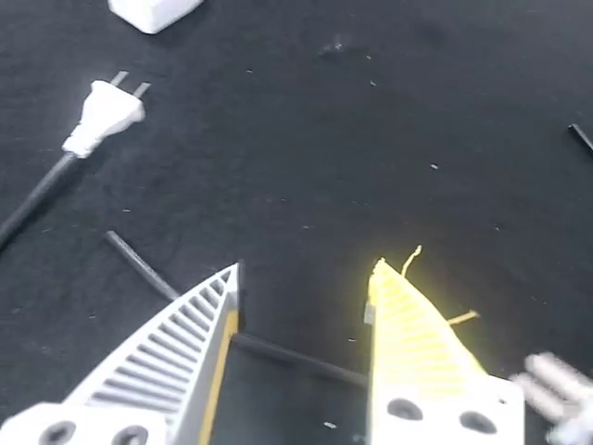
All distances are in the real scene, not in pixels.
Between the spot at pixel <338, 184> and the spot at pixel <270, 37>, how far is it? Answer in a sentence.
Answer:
The spot at pixel <270, 37> and the spot at pixel <338, 184> are 12 centimetres apart.
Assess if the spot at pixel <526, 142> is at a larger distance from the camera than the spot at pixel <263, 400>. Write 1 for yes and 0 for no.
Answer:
1
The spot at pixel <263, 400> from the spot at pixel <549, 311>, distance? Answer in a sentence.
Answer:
Taking depth into account, the spot at pixel <263, 400> and the spot at pixel <549, 311> are 15 centimetres apart.
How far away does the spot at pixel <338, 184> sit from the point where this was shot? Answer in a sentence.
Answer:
The estimated depth of the spot at pixel <338, 184> from the camera is 23 centimetres.
